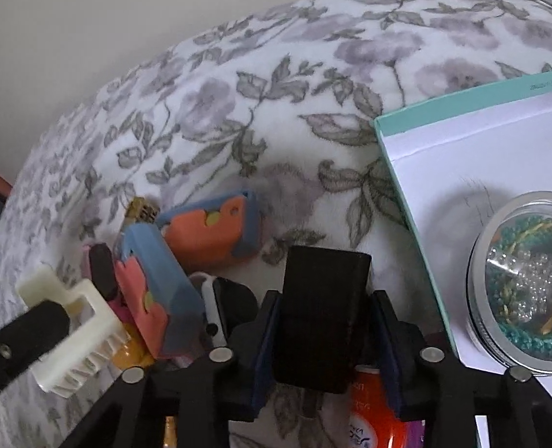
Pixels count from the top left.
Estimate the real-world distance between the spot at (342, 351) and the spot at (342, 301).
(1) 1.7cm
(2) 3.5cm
1
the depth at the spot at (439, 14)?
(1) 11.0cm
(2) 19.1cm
2
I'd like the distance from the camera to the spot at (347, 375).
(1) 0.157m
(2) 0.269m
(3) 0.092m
3
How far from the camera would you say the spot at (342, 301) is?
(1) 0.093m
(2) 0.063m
1
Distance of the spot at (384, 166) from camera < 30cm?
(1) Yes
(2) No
1
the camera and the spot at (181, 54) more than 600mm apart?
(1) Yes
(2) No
2
